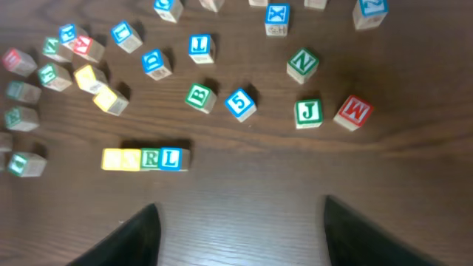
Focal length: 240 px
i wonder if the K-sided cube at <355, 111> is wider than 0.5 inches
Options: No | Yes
Yes
